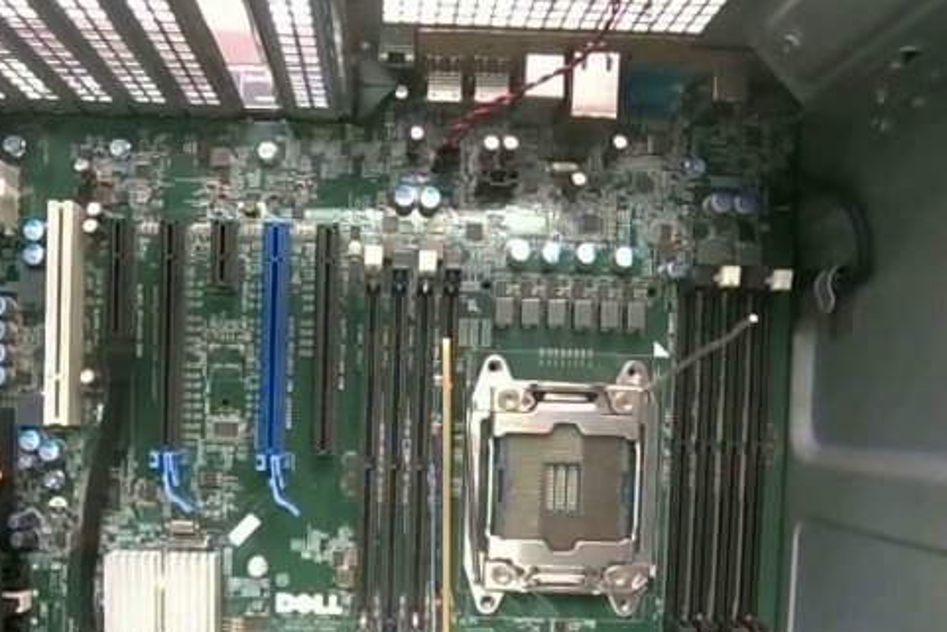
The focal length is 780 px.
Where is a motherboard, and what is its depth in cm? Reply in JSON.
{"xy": [485, 300], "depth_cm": 31.0}
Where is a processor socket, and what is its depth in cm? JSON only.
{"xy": [560, 453], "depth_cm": 30.9}
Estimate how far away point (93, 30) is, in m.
0.236
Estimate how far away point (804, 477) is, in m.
0.303
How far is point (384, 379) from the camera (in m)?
0.309
